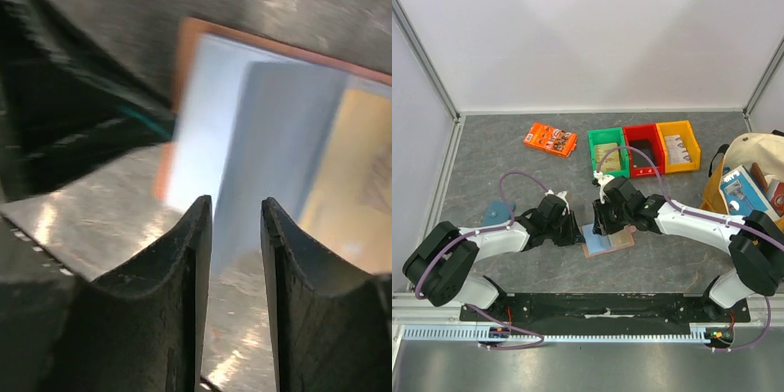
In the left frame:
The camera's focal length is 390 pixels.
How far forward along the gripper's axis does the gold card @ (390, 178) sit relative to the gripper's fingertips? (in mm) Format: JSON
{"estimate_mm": 24}
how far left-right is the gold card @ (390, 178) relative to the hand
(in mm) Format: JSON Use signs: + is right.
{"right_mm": 72}
